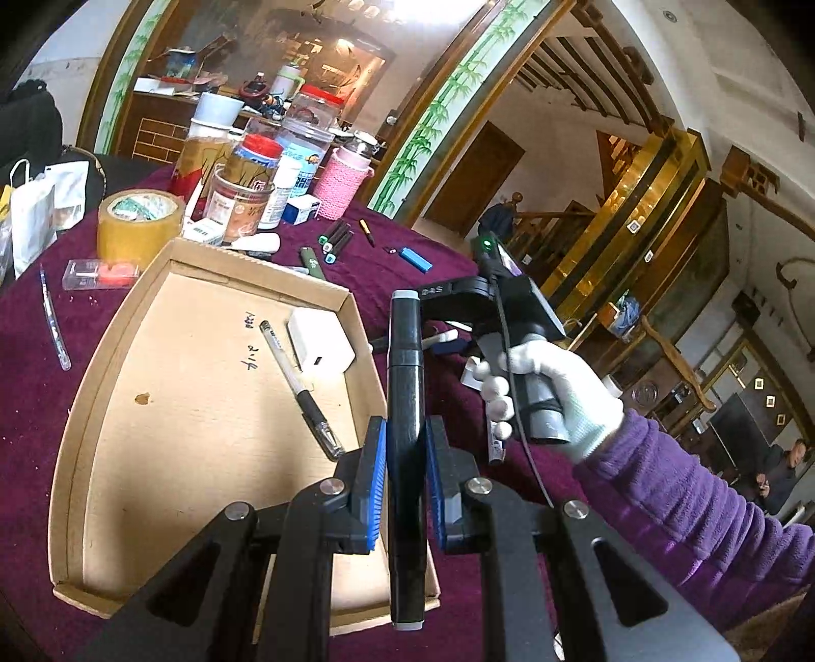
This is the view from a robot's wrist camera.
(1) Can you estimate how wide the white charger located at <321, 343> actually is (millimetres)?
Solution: 49 millimetres
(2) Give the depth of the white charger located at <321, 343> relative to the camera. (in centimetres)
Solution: 26.0 centimetres
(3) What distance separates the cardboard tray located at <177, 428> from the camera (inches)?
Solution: 6.1 inches
